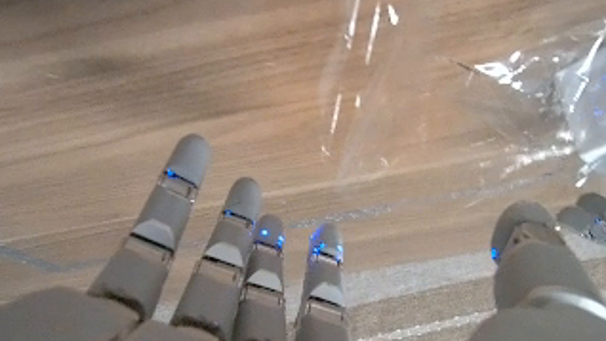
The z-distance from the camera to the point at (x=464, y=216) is 49 centimetres.
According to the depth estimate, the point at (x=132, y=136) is 25 centimetres from the camera.
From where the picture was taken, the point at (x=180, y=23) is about 19 centimetres away.
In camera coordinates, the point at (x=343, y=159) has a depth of 32 centimetres.
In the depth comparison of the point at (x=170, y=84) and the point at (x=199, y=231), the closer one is the point at (x=170, y=84).
